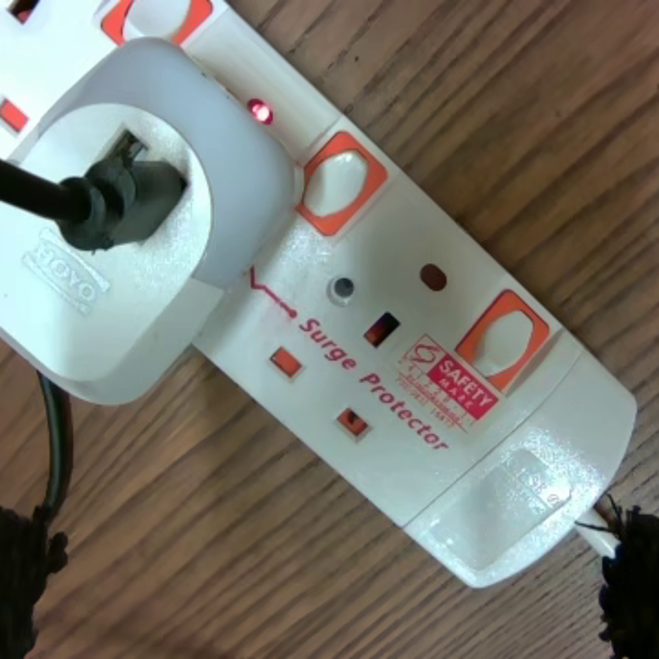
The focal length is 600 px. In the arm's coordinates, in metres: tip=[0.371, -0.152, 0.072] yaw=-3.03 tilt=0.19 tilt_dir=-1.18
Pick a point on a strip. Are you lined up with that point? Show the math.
Strip: pixel (449, 383)
Going straight down, the gripper lands at: (346, 418)
Gap right in the picture: about 0.024 m
Gap up in the picture: about 0.010 m
Picture right, in the arm's axes = (cos(yaw), sin(yaw)) = (cos(-3.03), sin(-3.03)) = (-0.994, -0.111)
Picture up, in the arm's axes = (-sin(yaw), cos(yaw)) = (0.111, -0.994)
Move = gap right * picture right + gap up * picture up = 0.024 * (-0.994, -0.111) + 0.010 * (0.111, -0.994) = (-0.023, -0.013) m
Goal = tip + move = (0.371, -0.152) + (-0.023, -0.013) = (0.348, -0.165) m
Length of the move = sqrt((-0.023)^2 + (-0.013)^2) = 0.026 m
Lined up (within 0.02 m)? 0.026 >= 0.02, so no
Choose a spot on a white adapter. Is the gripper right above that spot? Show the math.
White adapter: pixel (123, 308)
Going straight down, the gripper lands at: (346, 418)
Gap right in the picture: about -0.040 m
Gap up in the picture: about 0.034 m
Picture right, in the arm's axes = (cos(yaw), sin(yaw)) = (cos(-3.03), sin(-3.03)) = (-0.994, -0.111)
Picture up, in the arm's axes = (-sin(yaw), cos(yaw)) = (0.111, -0.994)
Move = gap right * picture right + gap up * picture up = -0.040 * (-0.994, -0.111) + 0.034 * (0.111, -0.994) = (0.044, -0.029) m
Goal = tip + move = (0.371, -0.152) + (0.044, -0.029) = (0.415, -0.181) m
Length of the move = sqrt(0.044^2 + (-0.029)^2) = 0.053 m
Lined up (within 0.02 m)? 0.053 >= 0.02, so no
